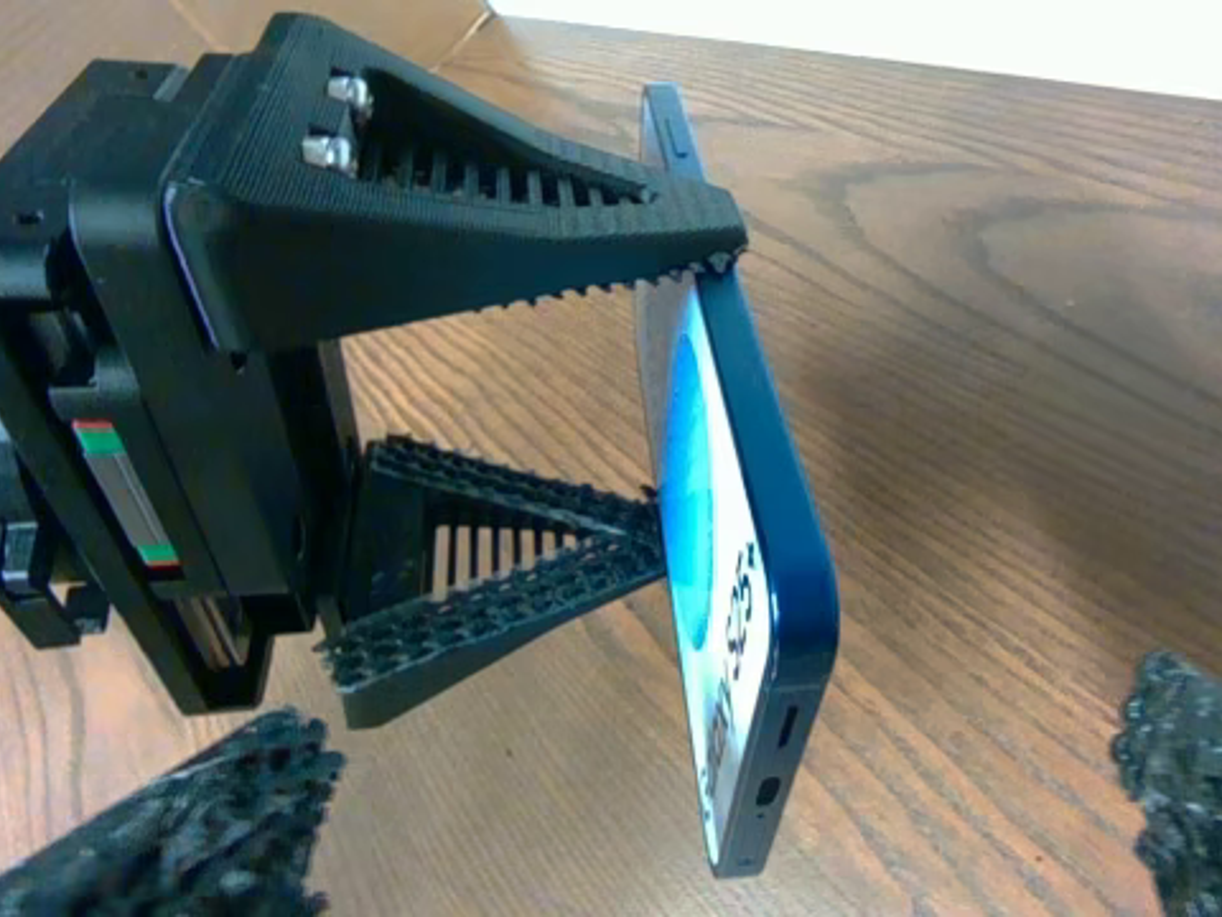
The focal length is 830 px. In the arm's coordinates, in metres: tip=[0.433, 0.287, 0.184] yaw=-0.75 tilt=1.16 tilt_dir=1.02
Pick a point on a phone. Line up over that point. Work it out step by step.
Phone: pixel (744, 546)
Spot straight below the gripper: (738, 798)
Offset right in the picture ≈ 0.011 m
Offset up in the picture ≈ 0.020 m
Picture right, in the arm's axes = (cos(yaw), sin(yaw)) = (cos(-0.75), sin(-0.75)) = (0.732, -0.682)
Picture up, in the arm's axes = (-sin(yaw), cos(yaw)) = (0.682, 0.732)
Move = offset right × picture right + offset up × picture up = 0.011 × (0.732, -0.682) + 0.020 × (0.682, 0.732) = (0.022, 0.007) m
Goal = tip + move = (0.433, 0.287) + (0.022, 0.007) = (0.455, 0.294) m
Distance to move = √(0.022² + 0.007²) = 0.023 m
Lined up before moving (within 0.02 m)? 0.023 ≥ 0.02, so no
